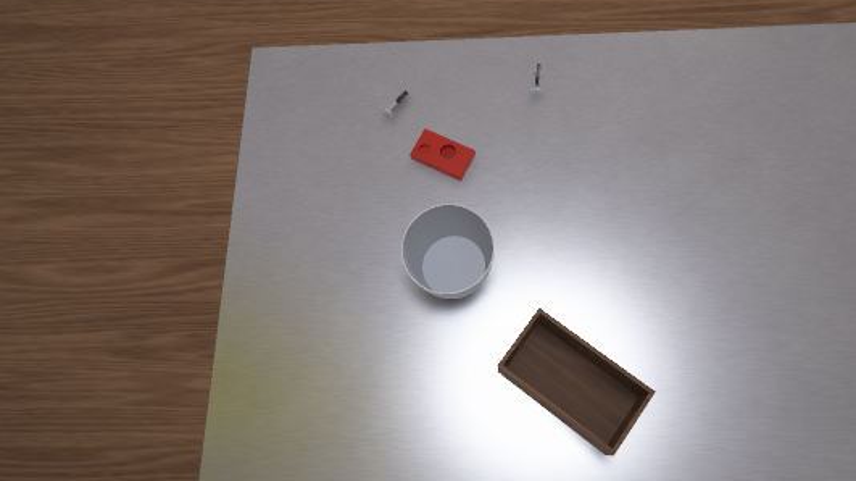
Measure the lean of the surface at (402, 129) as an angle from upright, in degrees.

90°

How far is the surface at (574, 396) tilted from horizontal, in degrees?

0°

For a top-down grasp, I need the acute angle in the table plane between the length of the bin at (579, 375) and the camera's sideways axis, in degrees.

38°

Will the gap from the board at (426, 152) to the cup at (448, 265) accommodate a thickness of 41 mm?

yes

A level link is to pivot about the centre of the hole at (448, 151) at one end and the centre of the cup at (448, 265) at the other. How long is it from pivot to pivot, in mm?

132 mm

